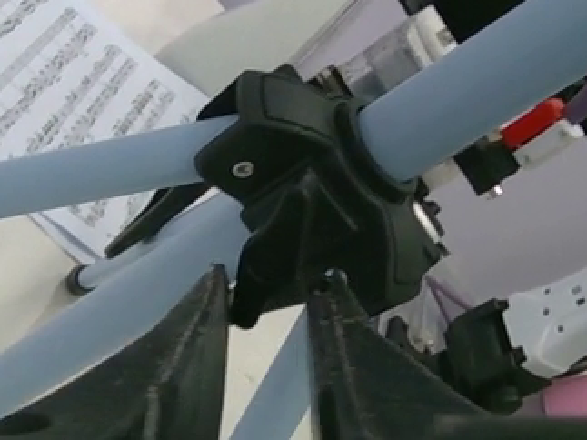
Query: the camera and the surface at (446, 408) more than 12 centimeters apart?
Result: nope
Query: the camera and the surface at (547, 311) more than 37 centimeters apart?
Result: yep
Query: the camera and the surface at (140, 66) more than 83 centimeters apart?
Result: nope
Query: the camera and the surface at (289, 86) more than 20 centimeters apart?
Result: yep
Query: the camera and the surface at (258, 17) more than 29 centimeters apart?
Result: yep
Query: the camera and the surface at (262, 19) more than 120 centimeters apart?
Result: nope
